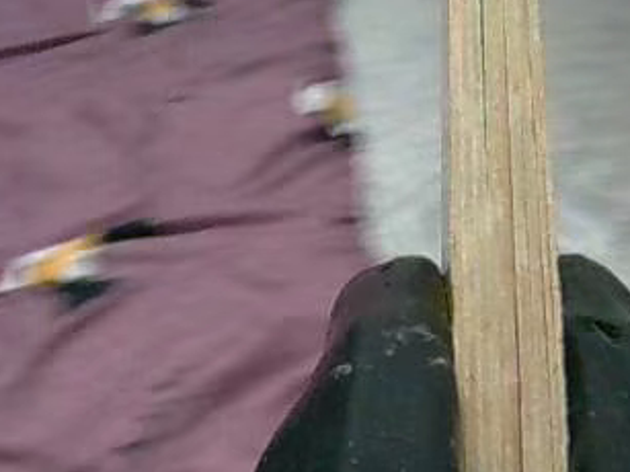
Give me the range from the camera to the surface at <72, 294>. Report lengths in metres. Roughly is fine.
It's 0.64 metres away.
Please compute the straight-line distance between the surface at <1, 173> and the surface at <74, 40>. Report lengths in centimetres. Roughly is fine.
It's about 25 centimetres.
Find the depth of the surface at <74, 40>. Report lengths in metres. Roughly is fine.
Roughly 0.99 metres from the viewpoint.
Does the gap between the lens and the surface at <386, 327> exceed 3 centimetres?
yep
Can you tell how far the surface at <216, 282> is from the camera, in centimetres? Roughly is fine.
63 centimetres or so.
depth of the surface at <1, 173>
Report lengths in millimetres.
Close to 794 millimetres.
